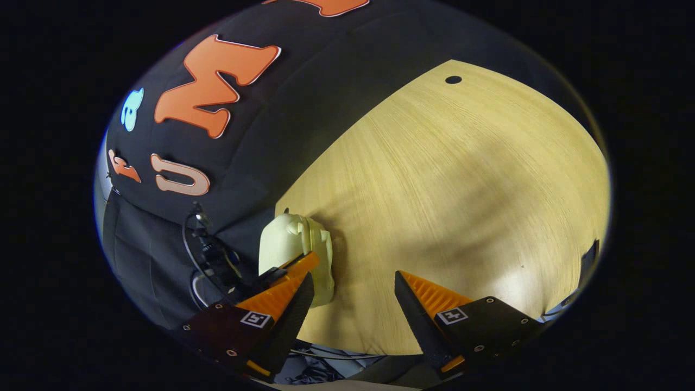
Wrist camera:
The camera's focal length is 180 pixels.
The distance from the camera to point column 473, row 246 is 0.210 m.
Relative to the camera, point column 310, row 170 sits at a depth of 0.683 m.
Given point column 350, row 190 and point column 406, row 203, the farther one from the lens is point column 350, row 190.
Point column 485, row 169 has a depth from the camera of 0.227 m.
